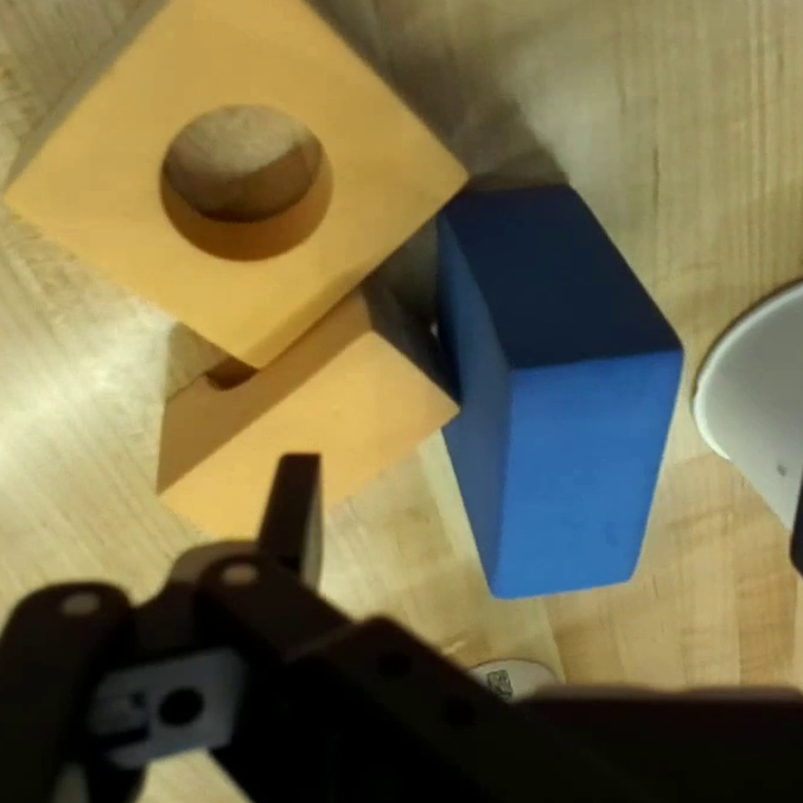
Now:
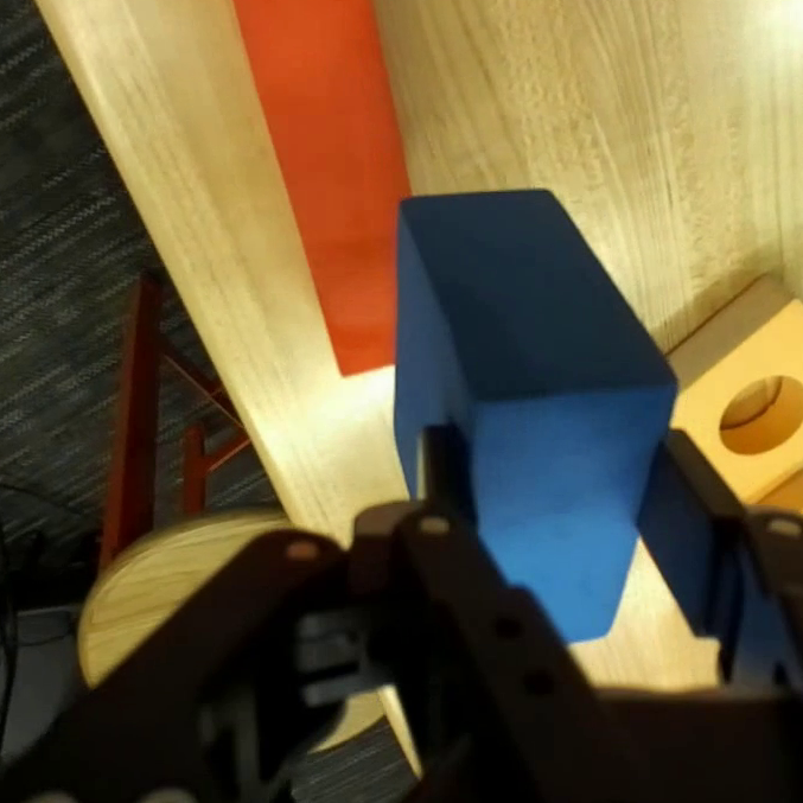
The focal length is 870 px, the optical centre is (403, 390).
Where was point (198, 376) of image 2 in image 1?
hidden
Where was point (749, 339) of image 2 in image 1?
[152, 18]
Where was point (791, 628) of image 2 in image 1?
on the gripper
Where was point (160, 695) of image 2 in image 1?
on the gripper
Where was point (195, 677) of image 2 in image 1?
on the gripper
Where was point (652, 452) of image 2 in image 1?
on the gripper
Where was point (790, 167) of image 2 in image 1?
out of view
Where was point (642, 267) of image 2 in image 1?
out of view
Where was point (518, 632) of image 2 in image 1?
on the gripper
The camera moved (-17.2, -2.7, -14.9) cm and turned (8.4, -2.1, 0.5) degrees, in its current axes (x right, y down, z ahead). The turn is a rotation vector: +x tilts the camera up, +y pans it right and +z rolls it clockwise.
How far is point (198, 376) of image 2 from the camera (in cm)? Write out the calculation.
In image 1: hidden, so can't triangulate
Depth ≈ 129.2 cm
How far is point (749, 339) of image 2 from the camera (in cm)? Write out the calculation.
In image 1: (152, 18)
Lens distortion: small
With the camera's turn undone = (152, 18) rotated by (-8.4, 2.1, -0.5) degrees = (195, 166)
Shift in x = 195 - 749 = -554 px
Pixels from centre = 195 - 403 = -208 px
Depth = (focal length · move right - pixels from centre · move ahead) / shift = (870 · (-17.2) - (-208) · (-14.9)) / (-554) = (-14964 - 3099.2) / (-554) = -18063.2 / (-554) = 32.6 cm
